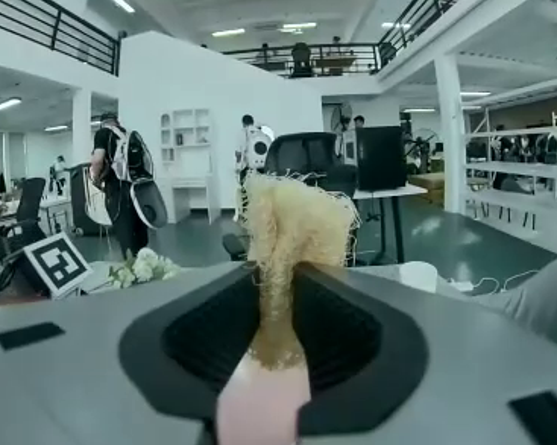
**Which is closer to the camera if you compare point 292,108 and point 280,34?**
Out of point 292,108 and point 280,34, closest to the camera is point 292,108.

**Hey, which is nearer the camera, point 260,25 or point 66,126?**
In the comparison between point 260,25 and point 66,126, the closer to the camera is point 66,126.

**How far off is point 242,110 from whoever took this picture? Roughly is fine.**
The picture puts point 242,110 at a depth of 3.2 m.

